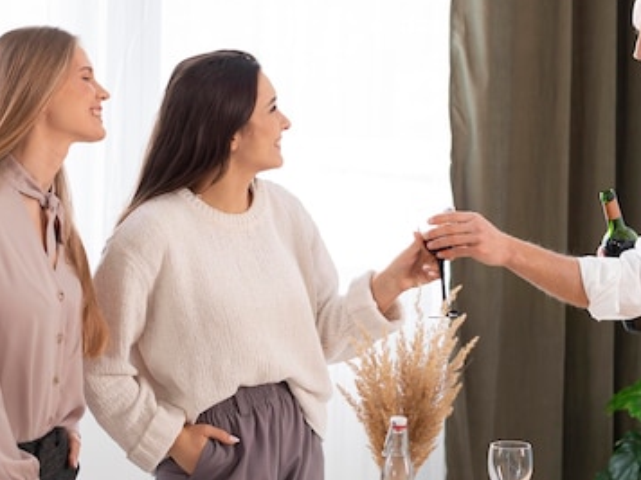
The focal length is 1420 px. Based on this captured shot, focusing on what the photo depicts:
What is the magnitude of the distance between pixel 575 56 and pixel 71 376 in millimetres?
2740

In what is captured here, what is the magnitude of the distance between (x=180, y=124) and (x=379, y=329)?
2.02 ft

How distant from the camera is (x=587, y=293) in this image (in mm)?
2899

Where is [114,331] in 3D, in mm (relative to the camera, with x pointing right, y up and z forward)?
(-394, -175, 2722)

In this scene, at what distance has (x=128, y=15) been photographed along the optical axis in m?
3.81

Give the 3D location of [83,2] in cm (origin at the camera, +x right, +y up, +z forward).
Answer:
(-62, 62, 371)

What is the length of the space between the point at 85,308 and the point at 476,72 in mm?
2203

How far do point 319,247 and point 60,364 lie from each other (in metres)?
0.73

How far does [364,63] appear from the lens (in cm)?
430

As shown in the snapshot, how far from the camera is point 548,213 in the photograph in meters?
4.66

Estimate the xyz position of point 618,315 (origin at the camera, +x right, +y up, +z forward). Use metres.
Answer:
(0.61, -0.16, 2.91)

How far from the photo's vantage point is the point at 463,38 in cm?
451

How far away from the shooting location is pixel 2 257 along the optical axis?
2.46 meters

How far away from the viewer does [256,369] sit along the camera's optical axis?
111 inches

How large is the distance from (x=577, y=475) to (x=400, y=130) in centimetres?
141

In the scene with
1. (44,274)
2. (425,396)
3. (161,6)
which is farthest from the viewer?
(161,6)

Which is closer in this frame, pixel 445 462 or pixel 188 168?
pixel 188 168

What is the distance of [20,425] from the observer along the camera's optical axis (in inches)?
99.1

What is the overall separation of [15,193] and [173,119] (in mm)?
463

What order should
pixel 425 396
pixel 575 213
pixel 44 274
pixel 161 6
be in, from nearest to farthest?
pixel 425 396
pixel 44 274
pixel 161 6
pixel 575 213

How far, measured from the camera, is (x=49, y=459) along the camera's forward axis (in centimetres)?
257

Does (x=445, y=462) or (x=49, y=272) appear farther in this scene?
(x=445, y=462)

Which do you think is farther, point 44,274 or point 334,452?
point 334,452
